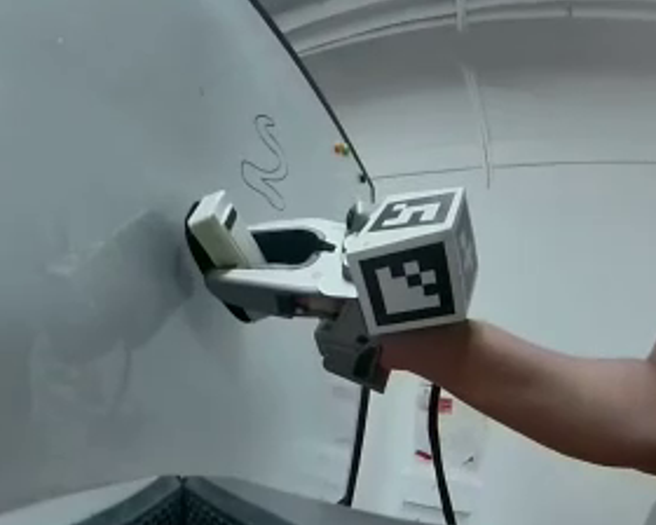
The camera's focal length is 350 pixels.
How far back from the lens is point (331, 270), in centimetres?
27.3cm
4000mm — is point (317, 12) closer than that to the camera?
yes
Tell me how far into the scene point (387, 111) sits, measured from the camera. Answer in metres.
2.083m
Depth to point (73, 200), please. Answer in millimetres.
212mm
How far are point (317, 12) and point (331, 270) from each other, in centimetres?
200.9cm
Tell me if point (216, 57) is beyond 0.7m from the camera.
no
